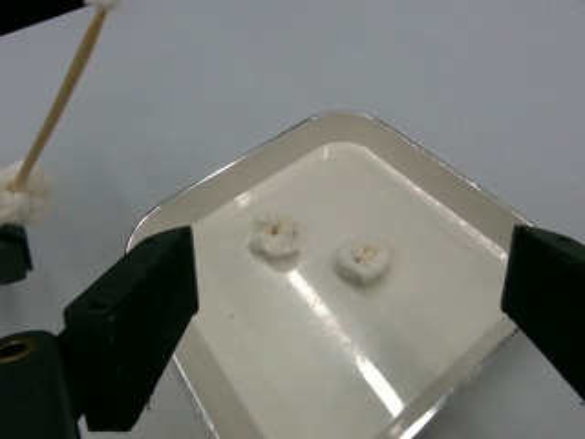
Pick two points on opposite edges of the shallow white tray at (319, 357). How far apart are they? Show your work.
Actual span: about 15.2 cm
Opposite edges: (185, 377), (494, 199)
Span in pixels = sqrt((494 - 185)^2 + (377 - 199)^2) = 357 px
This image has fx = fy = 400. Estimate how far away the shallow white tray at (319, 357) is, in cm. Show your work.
Depth = focal length * actual span / span in pixels = 400 * 15.2 / 357 = 17.0 cm
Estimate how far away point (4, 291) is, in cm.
20.1
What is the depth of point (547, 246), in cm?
8.3
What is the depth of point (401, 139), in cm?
21.0
